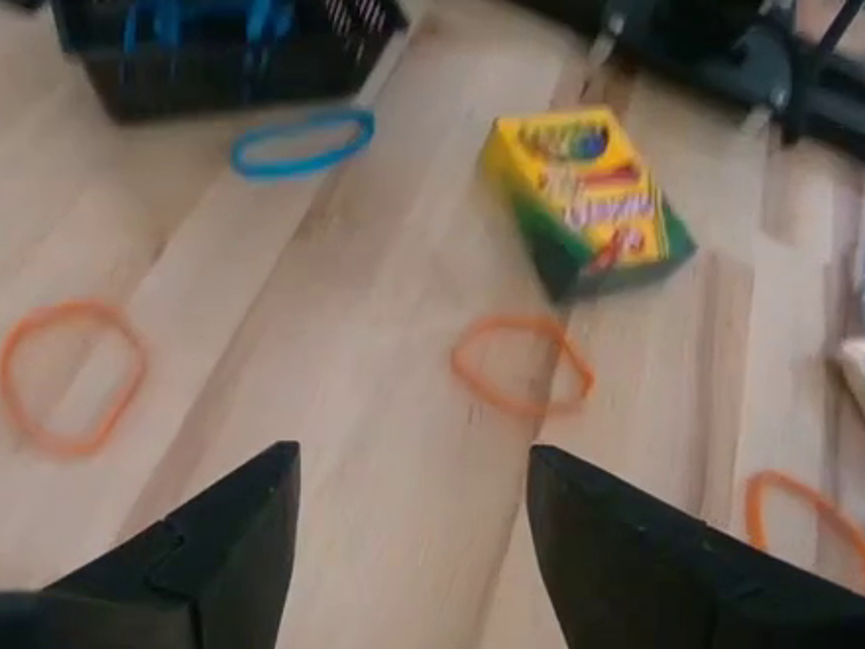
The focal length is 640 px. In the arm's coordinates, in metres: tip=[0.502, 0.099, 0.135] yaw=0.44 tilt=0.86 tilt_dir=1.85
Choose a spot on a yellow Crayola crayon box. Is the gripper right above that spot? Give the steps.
Yellow Crayola crayon box: pixel (610, 242)
Spot straight below the gripper: (322, 588)
Gap right in the image ~ 0.127 m
Gap up in the image ~ 0.153 m
Image right, in the arm's axes = (cos(yaw), sin(yaw)) = (cos(0.44), sin(0.44)) = (0.905, 0.426)
Image up, in the arm's axes = (-sin(yaw), cos(yaw)) = (-0.426, 0.905)
Move = gap right * image right + gap up * image up = 0.127 * (0.905, 0.426) + 0.153 * (-0.426, 0.905) = (0.050, 0.193) m
Goal = tip + move = (0.502, 0.099) + (0.050, 0.193) = (0.552, 0.292) m
Distance to move = sqrt(0.050**2 + 0.193**2) = 0.199 m
Lined up (within 0.02 m)? 0.199 >= 0.02, so no
